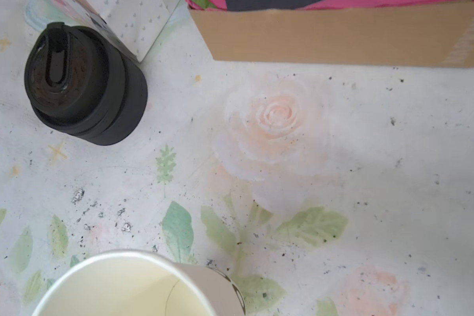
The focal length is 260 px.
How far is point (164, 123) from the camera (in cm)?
25.7
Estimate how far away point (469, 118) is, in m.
0.18
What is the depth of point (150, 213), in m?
0.25
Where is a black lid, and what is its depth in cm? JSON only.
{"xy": [83, 84], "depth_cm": 21.8}
